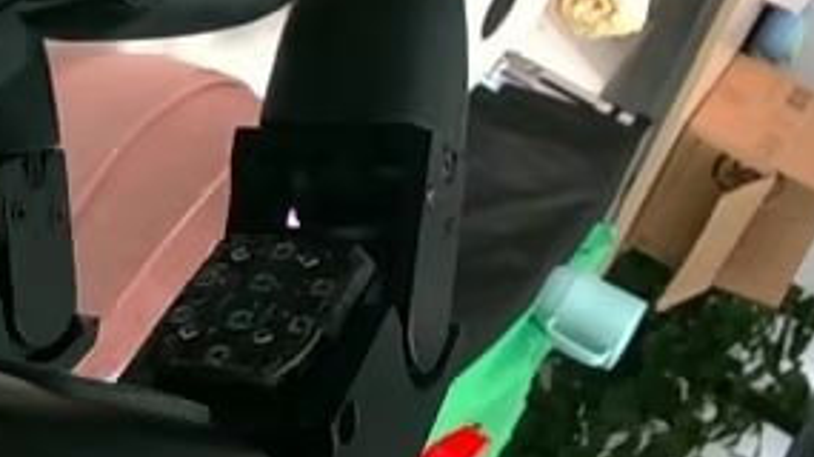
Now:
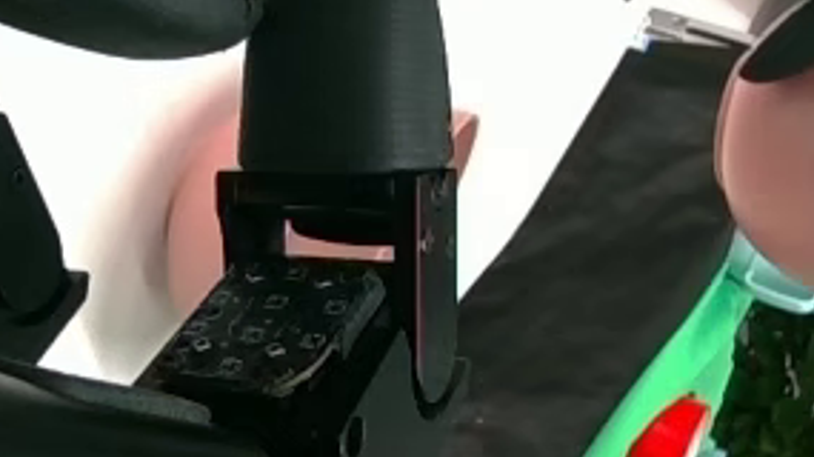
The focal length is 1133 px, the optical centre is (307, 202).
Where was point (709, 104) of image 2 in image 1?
[546, 153]
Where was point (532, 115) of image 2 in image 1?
hidden
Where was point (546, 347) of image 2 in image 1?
hidden
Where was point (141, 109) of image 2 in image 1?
out of view
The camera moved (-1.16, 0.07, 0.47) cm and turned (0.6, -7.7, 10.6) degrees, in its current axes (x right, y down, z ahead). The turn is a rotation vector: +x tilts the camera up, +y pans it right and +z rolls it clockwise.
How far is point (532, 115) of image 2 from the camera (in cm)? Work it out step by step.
Match in image 1: hidden, so can't triangulate
Depth ≈ 70.3 cm
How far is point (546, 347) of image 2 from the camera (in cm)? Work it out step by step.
Match in image 1: hidden, so can't triangulate
Depth ≈ 96.1 cm
